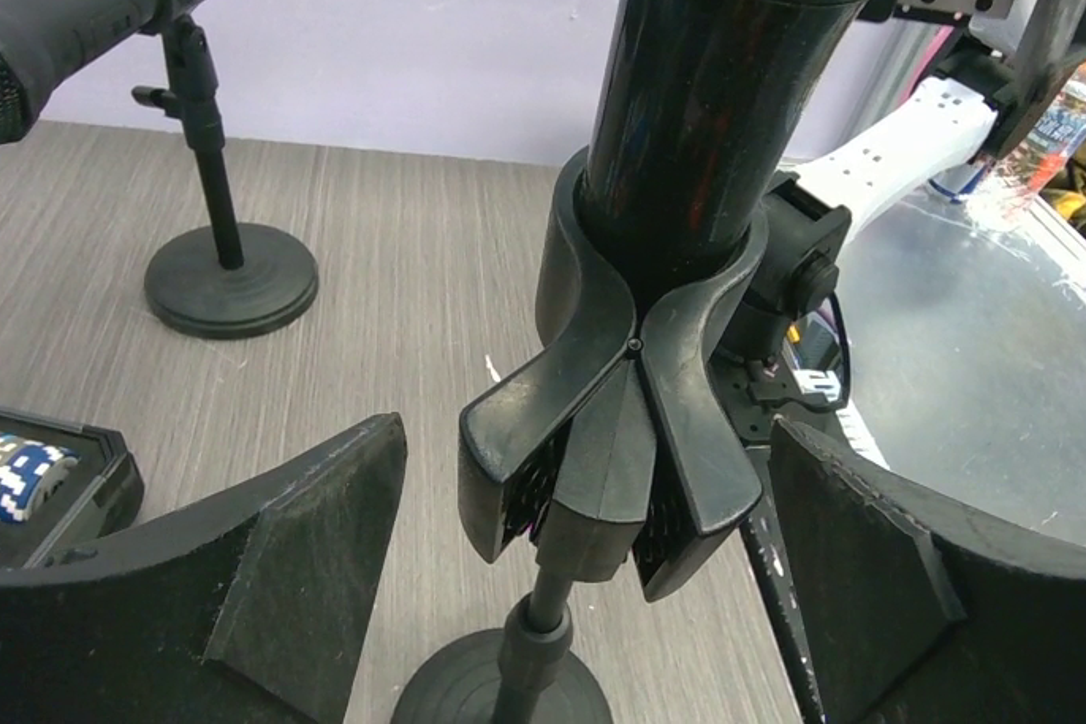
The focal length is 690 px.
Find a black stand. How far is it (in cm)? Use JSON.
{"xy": [230, 276], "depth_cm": 48.4}
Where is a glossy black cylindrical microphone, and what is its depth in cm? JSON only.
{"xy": [729, 27], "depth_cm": 10.2}
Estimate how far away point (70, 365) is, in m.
0.429
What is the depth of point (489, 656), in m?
0.351
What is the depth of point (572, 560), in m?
0.118
